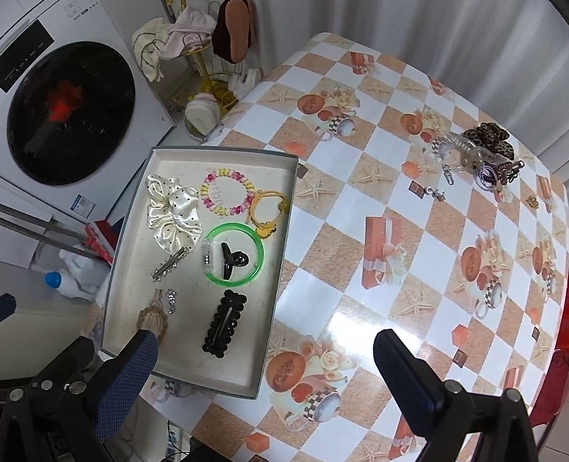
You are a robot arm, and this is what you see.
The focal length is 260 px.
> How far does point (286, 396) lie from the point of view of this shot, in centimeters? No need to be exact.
Roughly 26 cm.
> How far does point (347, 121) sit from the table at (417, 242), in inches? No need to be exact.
8 in
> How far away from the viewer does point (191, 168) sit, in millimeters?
349 mm.
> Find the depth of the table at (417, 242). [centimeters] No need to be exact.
About 32 cm from the camera.
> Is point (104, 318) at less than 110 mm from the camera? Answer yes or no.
No
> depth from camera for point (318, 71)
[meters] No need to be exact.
It's about 0.42 m away.
